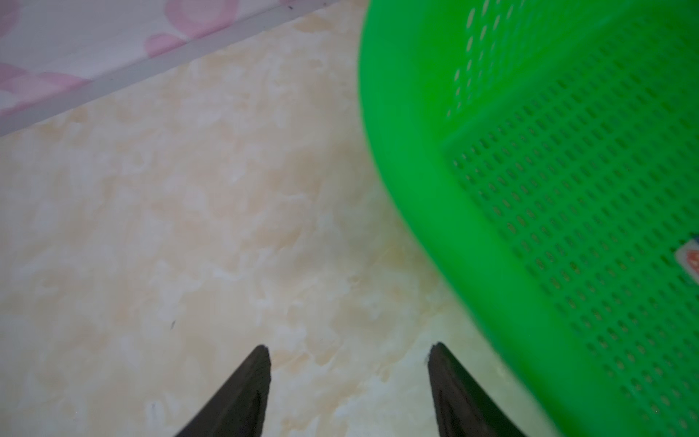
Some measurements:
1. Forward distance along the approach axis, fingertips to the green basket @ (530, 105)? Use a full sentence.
Counting only the direction the gripper points, the green basket is ahead of the jaw tips by 101 millimeters.
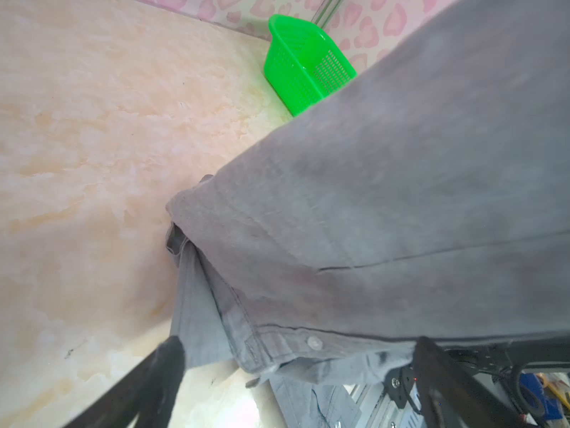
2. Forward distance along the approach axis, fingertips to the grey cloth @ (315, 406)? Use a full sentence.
Counting only the direction the gripper points, the grey cloth @ (315, 406) is ahead of the jaw tips by 112 millimeters.
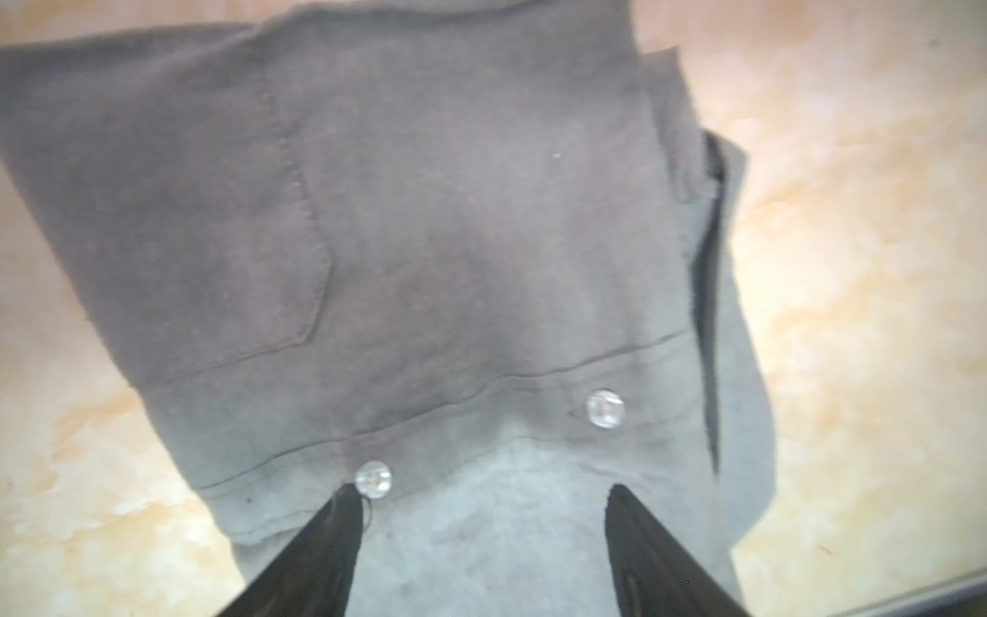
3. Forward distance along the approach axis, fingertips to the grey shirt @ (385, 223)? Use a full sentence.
Counting only the direction the gripper points, the grey shirt is ahead of the jaw tips by 57 millimeters.
